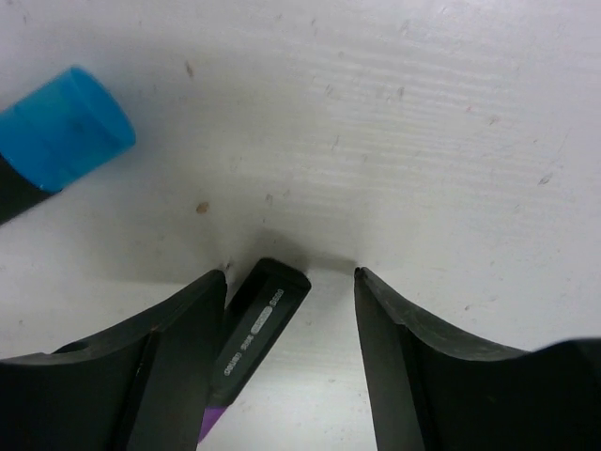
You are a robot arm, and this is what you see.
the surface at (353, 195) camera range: 138 millimeters
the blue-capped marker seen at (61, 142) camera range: 107 millimeters
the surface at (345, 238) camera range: 146 millimeters
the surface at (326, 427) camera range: 205 millimeters
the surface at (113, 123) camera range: 110 millimeters
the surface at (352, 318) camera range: 167 millimeters
